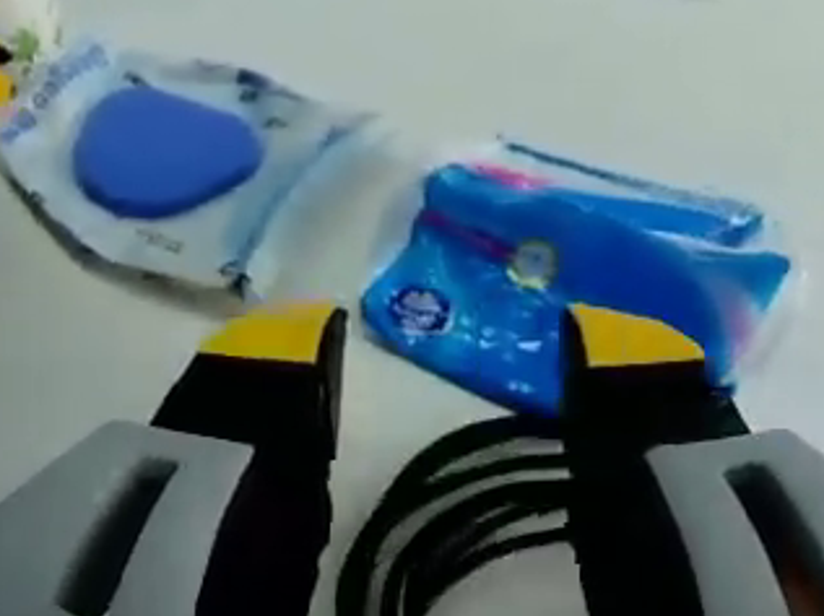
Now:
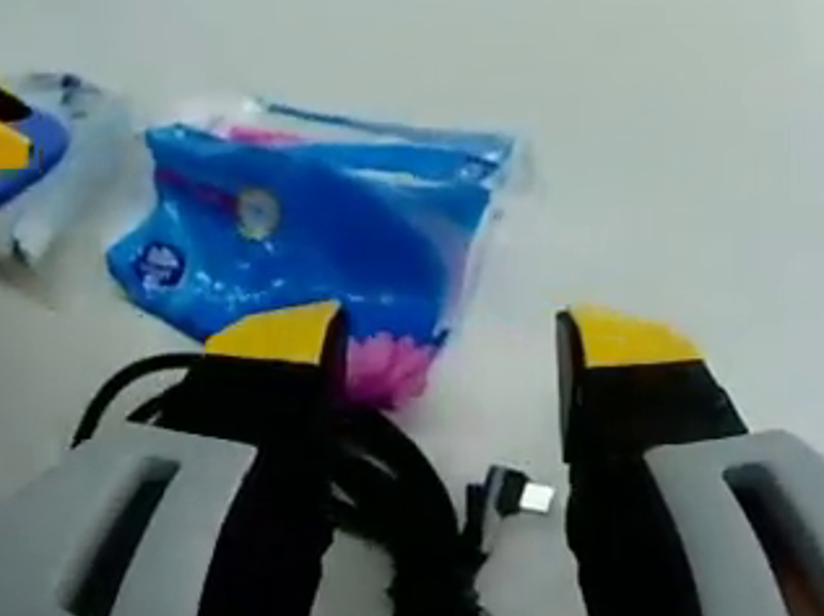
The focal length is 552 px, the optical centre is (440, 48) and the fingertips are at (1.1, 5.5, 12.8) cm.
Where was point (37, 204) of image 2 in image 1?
[260, 232]
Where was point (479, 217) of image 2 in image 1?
[776, 285]
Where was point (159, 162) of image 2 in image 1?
[429, 204]
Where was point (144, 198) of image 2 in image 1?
[398, 238]
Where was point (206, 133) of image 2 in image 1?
[478, 176]
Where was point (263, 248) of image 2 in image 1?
[541, 298]
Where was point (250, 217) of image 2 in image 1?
[526, 265]
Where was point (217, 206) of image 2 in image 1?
[487, 253]
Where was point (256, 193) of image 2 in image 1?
[534, 243]
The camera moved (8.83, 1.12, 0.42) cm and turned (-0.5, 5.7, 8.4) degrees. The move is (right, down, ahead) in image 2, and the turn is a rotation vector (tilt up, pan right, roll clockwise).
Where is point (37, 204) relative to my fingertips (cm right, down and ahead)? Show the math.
In image 1: (260, 232)
Lens distortion: too large to triangulate
Depth ≈ 18.6 cm
Right of the camera ≈ -17.5 cm
Down from the camera ≈ 6.8 cm
Offset = (right, down, depth) - fingertips = (-17.5, 6.8, 18.6) - (1.1, 5.5, 12.8) = (-18.6, 1.3, 5.8) cm
Between the fingers? no
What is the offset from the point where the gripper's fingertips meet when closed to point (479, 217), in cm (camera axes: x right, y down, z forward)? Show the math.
In image 1: (776, 285)
Lens distortion: too large to triangulate
Depth ≈ 15.9 cm
Right of the camera ≈ 1.2 cm
Down from the camera ≈ 5.0 cm
Offset = (right, down, depth) - fingertips = (1.2, 5.0, 15.9) - (1.1, 5.5, 12.8) = (0.1, -0.5, 3.1) cm
Between the fingers? no
